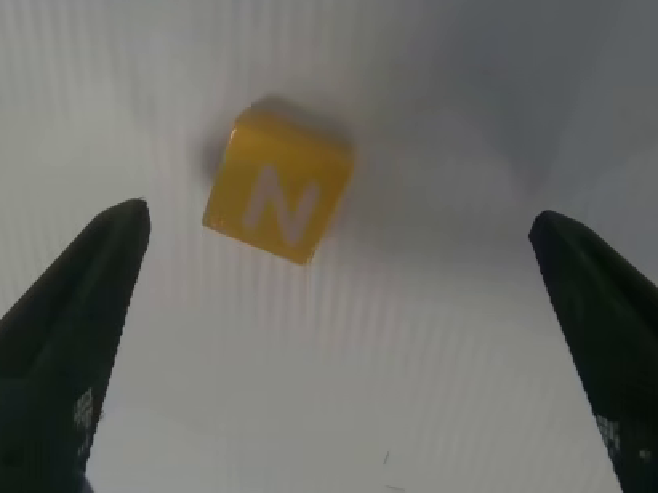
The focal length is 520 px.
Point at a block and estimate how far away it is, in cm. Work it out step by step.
Pixel: (287, 167)
Opposite edges: (254, 246), (302, 127)
Span in the image = √((302 − 254)² + (246 − 127)²) = 128 px
Real span ≈ 3.2 cm
Distance = focal length × real span / span in the image = 520 × 3.2 / 128 = 13.0 cm
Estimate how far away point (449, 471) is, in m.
0.18
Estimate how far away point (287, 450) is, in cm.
18.6
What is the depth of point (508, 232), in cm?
13.7
